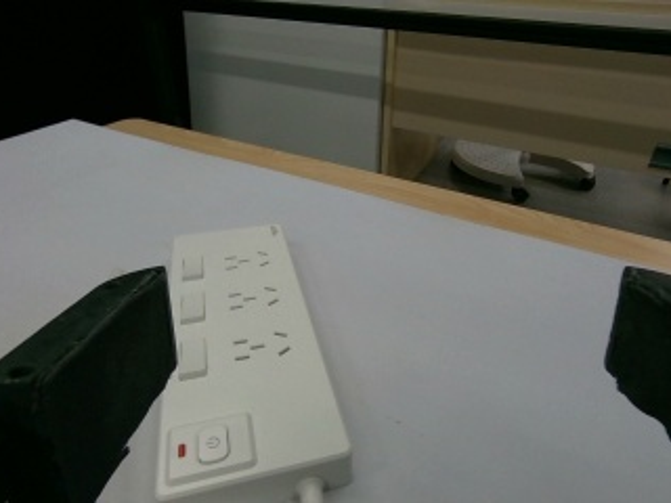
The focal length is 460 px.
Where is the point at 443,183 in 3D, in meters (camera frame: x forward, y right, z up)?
(1.881, 0.449, 0.283)

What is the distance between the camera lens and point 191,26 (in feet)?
5.510

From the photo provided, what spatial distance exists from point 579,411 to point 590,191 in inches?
74.32

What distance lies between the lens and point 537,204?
1.759 meters

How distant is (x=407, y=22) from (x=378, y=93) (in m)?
0.421

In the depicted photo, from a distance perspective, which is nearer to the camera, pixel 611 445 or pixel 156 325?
pixel 156 325

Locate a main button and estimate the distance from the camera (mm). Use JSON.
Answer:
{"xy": [208, 445], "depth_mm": 204}

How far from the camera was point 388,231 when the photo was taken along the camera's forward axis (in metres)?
0.414

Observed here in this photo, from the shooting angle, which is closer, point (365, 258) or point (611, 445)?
point (611, 445)

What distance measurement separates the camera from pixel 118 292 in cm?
8.1

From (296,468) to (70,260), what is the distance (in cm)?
27.7

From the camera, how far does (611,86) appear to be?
1246mm

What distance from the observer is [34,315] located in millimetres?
318

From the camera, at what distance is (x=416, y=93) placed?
1.477 meters

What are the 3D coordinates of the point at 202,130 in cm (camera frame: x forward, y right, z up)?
(189.5, -54.8, 49.8)

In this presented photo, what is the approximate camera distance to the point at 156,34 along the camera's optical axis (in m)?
1.429

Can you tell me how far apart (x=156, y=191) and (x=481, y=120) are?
1.214 m

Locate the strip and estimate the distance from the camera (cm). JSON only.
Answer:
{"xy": [244, 348], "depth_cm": 25.7}

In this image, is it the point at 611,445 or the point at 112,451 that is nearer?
the point at 112,451
